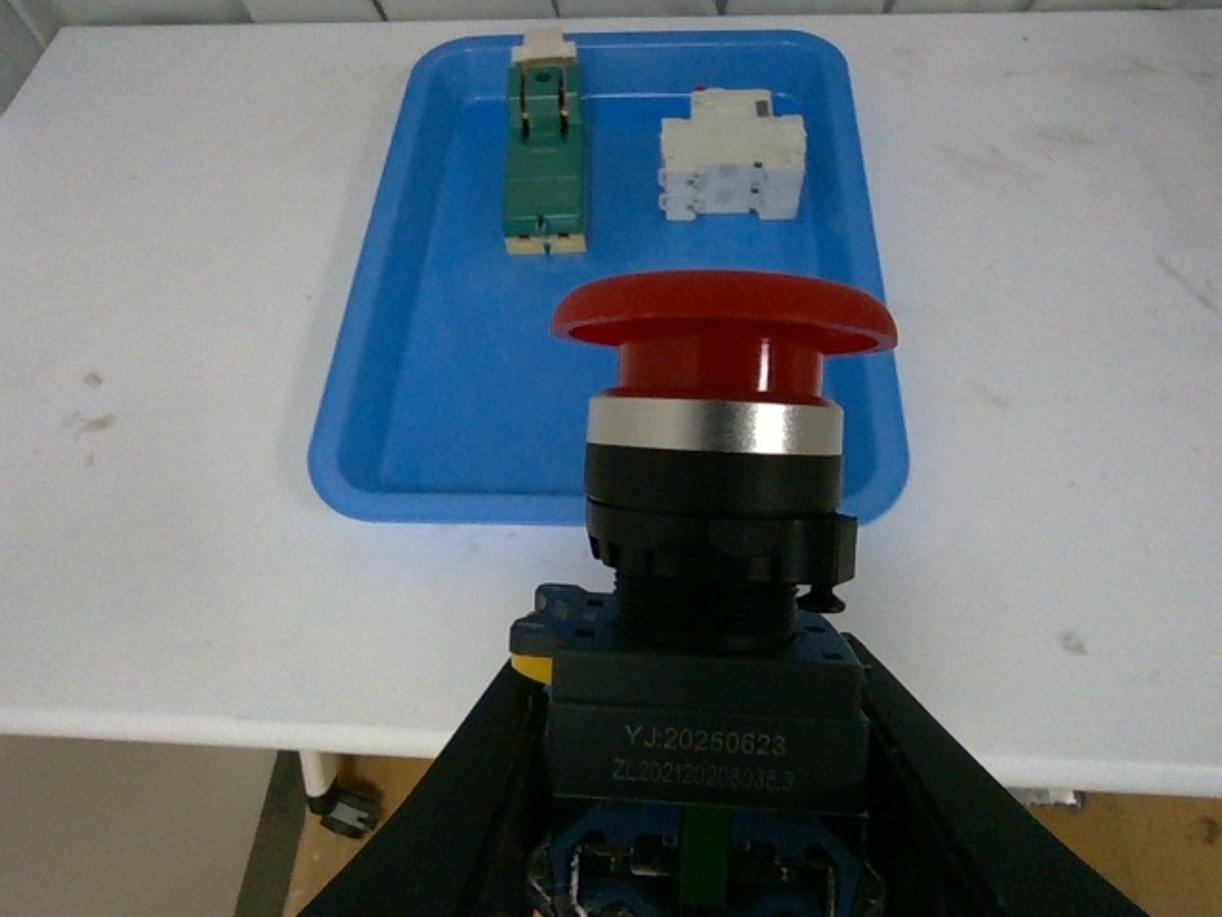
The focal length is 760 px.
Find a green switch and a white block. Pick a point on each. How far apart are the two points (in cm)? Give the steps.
Green switch: pixel (541, 163), depth ≈ 42.8 cm
White block: pixel (730, 163), depth ≈ 40.8 cm
Gap across the image ≈ 10.4 cm
Depth gap = 42.8 − 40.8 = 2.0 cm
Distance = √(gap across the image² + depth gap²) = √(10.4² + 2.0²) = 10.6 cm
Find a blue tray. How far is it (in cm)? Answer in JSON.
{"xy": [459, 383], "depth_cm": 39.7}
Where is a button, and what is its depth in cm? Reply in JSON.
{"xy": [711, 554], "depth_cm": 7.6}
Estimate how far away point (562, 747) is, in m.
0.07
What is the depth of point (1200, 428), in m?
0.36
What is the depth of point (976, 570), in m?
0.34
